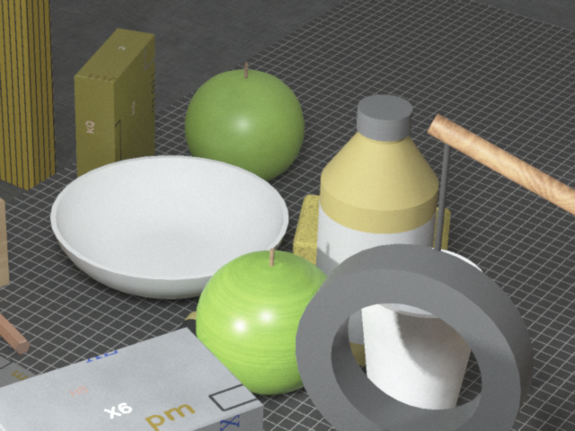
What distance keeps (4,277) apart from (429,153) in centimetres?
32.5

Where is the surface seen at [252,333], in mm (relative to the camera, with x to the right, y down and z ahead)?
(-18, 63, 929)

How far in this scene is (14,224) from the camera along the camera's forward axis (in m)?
1.116

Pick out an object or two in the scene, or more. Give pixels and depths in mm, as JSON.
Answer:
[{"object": "box", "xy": [116, 101], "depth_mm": 1103}, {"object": "bowl", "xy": [165, 223], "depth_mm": 1115}]

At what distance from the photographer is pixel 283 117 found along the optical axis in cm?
113.2

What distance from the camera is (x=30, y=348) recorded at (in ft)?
3.288

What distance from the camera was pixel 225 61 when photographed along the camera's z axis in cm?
272.0

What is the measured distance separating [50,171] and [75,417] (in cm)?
169.3

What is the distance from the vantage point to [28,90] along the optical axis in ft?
7.453

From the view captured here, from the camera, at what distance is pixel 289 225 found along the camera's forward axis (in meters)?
1.127

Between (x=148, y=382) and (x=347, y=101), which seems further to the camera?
(x=347, y=101)

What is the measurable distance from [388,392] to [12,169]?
148.6cm

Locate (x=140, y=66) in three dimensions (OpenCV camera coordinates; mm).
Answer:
(-96, -97, 1137)

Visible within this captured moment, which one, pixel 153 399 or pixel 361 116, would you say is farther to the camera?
pixel 361 116

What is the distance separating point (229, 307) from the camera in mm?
935

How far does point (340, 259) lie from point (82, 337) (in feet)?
0.530

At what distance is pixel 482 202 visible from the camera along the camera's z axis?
1161 millimetres

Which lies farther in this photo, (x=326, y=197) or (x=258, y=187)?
(x=258, y=187)
